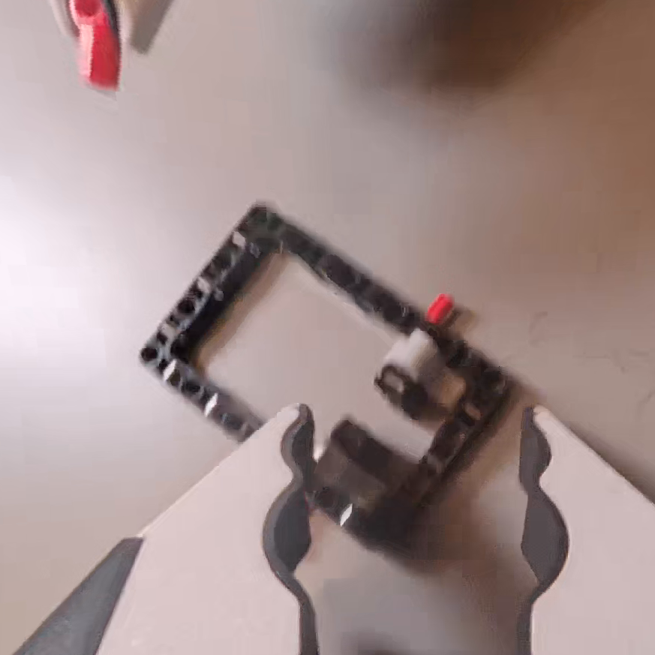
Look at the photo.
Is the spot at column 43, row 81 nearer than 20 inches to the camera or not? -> Yes.
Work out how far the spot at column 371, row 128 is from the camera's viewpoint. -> Measured from the camera, the spot at column 371, row 128 is 7.6 inches away.
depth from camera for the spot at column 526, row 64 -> The photo places the spot at column 526, row 64 at a depth of 7.3 inches.
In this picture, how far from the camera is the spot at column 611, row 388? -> The spot at column 611, row 388 appears at a camera distance of 5.7 inches.
